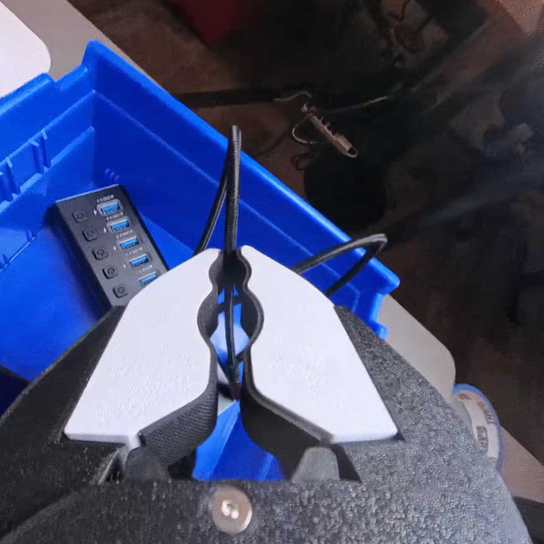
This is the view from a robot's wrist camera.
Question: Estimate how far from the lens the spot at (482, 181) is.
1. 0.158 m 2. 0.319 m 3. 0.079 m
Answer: 2

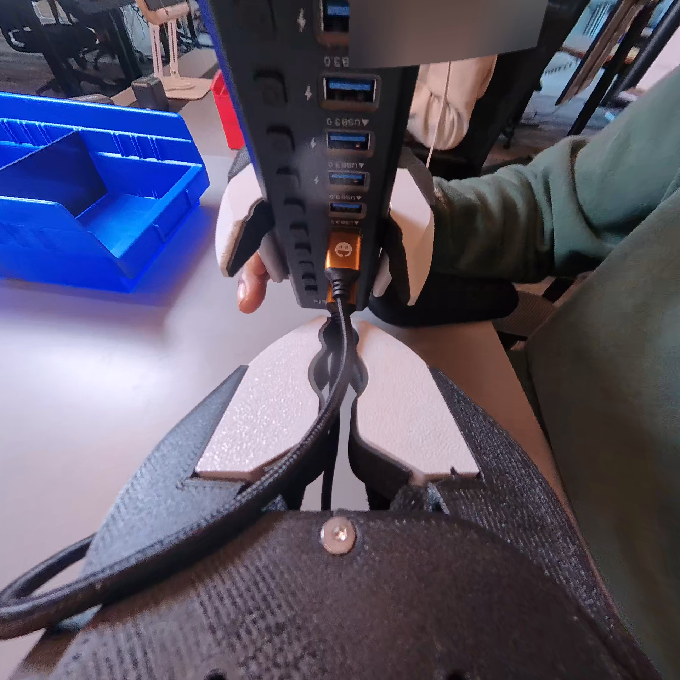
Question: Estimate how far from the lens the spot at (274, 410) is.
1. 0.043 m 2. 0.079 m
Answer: 2

